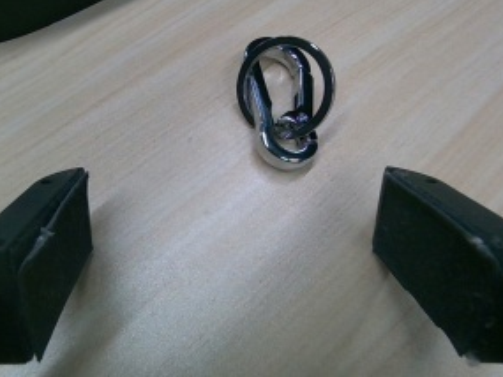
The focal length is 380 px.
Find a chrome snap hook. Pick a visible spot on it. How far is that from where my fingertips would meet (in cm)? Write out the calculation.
Where the fingertips would meet: at (228, 191), depth ≈ 11.4 cm
Chrome snap hook: at (288, 129), depth ≈ 11.6 cm
Ahead = object depth − fingertip depth = 11.6 − 11.4 = 0.2 cm
Right of the fingertips ≈ 1.8 cm
Down from the fingertips ≈ -1.8 cm
Total distance = √(ahead² + right² + down²) = √(0.2² + 1.8² + (-1.8)²) = 2.6 cm
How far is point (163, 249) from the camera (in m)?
0.103
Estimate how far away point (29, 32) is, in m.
0.141
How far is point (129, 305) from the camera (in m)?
0.096
